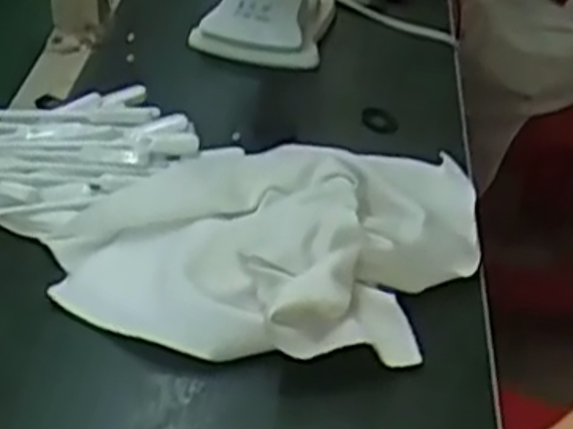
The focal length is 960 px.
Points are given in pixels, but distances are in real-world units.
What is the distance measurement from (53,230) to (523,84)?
0.781m

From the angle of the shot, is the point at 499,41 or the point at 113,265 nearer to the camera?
the point at 113,265

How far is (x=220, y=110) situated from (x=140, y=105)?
0.105 m

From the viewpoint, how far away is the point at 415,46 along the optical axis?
779mm

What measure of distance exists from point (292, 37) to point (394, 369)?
342 mm

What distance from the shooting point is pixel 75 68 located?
75.8 centimetres

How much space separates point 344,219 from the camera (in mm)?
539

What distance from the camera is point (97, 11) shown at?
0.810m

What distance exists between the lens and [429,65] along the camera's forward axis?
744mm

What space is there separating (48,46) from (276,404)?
0.436 m

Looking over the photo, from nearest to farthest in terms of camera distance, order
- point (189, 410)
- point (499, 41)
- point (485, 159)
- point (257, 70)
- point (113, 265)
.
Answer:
1. point (189, 410)
2. point (113, 265)
3. point (257, 70)
4. point (499, 41)
5. point (485, 159)

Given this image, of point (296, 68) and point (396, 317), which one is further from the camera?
point (296, 68)

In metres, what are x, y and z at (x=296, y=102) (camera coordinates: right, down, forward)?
(0.008, -0.091, 0.779)

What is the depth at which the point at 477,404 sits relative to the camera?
50.2 cm

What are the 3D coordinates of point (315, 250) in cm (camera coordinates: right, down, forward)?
(1.6, 2.0, 52.0)

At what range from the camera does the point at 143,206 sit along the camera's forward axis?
60.8 centimetres

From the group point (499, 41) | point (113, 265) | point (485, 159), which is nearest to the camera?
point (113, 265)

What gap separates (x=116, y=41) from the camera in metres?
0.817

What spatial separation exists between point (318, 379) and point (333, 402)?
0.047 ft

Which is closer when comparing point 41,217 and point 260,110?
point 41,217

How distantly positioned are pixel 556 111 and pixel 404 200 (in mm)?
759

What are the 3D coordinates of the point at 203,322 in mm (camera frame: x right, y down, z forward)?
(-44, 57, 509)

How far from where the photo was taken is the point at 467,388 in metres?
0.509
